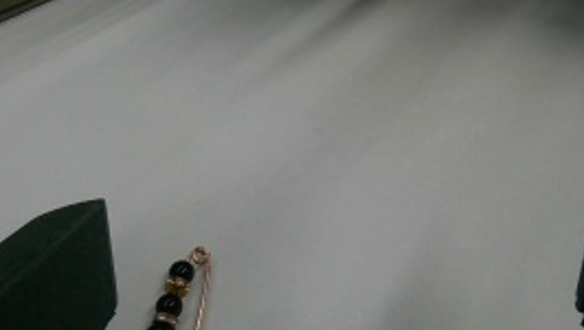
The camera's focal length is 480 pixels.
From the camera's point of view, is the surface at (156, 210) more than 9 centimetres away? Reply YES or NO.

YES

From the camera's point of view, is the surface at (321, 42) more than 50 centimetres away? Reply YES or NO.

NO

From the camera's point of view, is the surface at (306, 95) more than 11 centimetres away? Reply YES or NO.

YES

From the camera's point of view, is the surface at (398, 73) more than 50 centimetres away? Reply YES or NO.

NO

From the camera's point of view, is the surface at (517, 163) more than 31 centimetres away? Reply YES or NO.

NO

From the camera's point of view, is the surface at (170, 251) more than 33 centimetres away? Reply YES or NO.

NO

